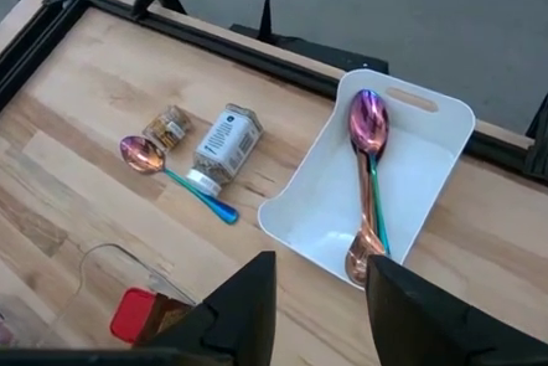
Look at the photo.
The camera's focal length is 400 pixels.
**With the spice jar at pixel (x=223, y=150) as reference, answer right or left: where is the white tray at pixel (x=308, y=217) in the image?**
Right.

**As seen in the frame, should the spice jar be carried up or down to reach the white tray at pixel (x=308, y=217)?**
Down.

